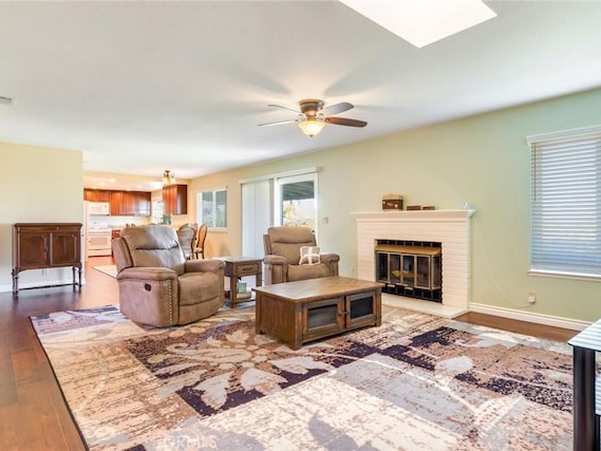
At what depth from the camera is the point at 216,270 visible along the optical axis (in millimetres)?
4208

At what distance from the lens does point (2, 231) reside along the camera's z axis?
5.78 meters

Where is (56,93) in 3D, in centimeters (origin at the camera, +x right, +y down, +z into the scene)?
(-235, -127, 354)

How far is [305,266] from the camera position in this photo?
4875 millimetres

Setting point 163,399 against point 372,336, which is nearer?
point 163,399

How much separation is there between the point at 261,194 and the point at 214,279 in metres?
3.95

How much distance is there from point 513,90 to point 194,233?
6.58 metres

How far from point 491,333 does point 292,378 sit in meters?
2.13

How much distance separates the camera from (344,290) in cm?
334

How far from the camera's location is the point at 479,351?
9.75ft

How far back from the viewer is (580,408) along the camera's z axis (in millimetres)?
1285

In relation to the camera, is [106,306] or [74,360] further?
[106,306]

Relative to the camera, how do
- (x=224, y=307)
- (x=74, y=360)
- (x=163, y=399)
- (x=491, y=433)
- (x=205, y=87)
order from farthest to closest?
(x=224, y=307), (x=205, y=87), (x=74, y=360), (x=163, y=399), (x=491, y=433)

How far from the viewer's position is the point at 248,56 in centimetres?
277

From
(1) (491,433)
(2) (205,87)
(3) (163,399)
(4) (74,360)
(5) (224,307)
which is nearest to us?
(1) (491,433)

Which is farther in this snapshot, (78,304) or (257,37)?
(78,304)

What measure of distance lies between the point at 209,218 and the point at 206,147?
3.96 metres

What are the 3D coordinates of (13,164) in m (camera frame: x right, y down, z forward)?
(-4.52, -0.96, 5.80)

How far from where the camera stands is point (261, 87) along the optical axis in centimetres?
337

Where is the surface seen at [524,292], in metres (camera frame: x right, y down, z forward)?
(2.46, 0.73, 3.96)

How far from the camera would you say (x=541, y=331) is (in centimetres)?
354

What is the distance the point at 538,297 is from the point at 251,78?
3661 millimetres

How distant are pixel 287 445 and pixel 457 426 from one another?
2.95 feet
